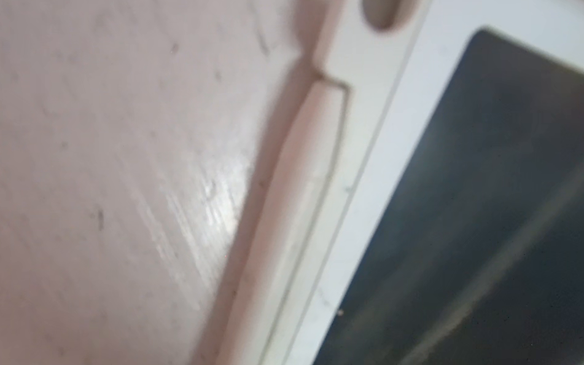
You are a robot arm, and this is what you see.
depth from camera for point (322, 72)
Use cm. 6.4
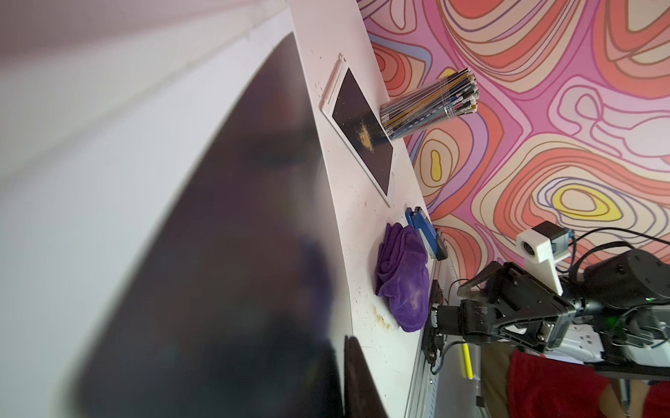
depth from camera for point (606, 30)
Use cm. 48.5
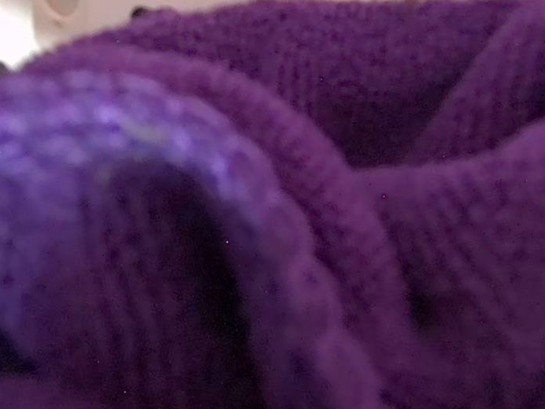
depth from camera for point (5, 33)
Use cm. 11.3
